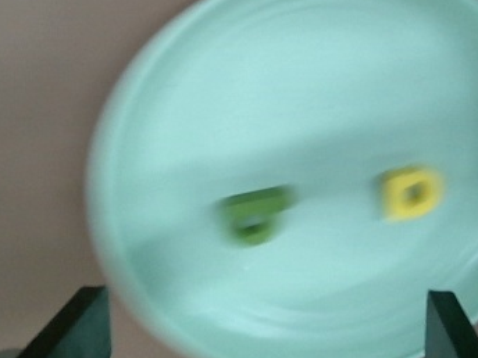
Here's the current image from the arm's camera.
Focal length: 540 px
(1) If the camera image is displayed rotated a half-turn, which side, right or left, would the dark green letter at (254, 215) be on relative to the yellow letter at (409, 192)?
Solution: right
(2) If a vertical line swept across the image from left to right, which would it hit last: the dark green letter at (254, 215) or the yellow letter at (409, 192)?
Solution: the yellow letter
